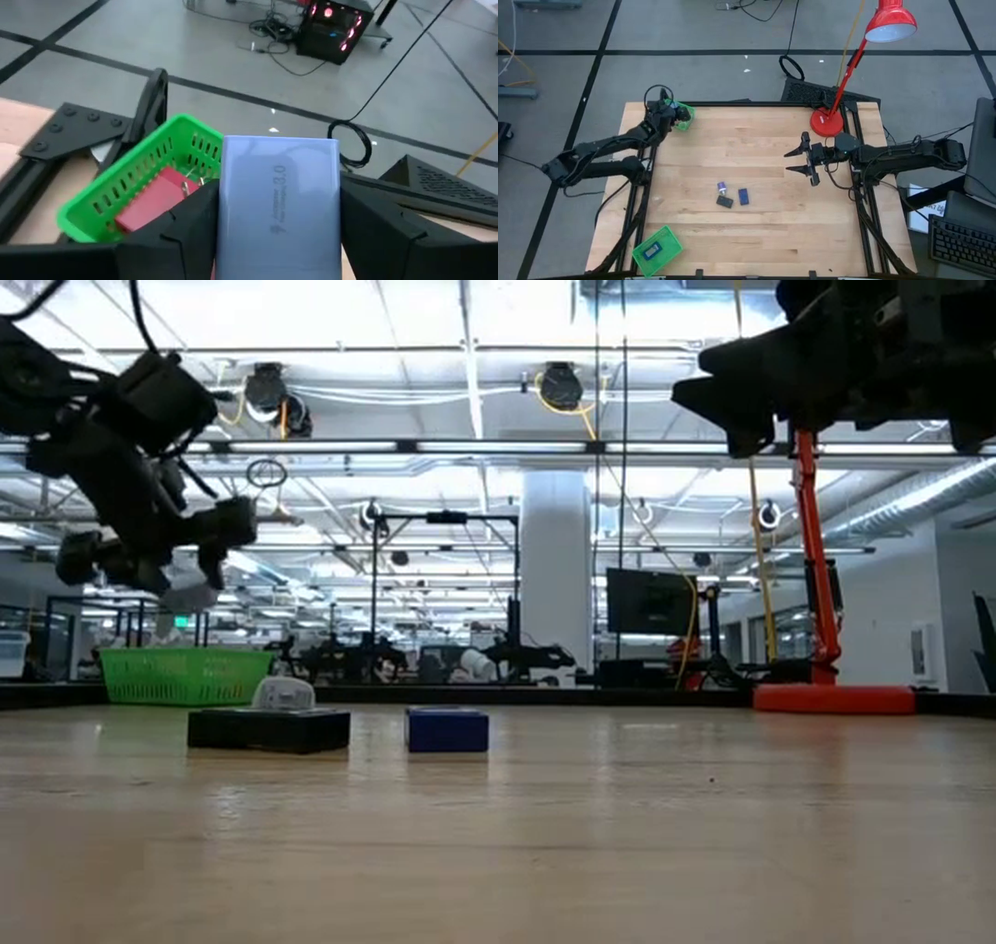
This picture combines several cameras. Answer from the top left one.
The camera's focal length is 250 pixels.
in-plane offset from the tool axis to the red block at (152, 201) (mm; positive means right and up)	(-82, -47)
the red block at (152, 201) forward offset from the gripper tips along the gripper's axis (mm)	60
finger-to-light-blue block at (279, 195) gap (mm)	19
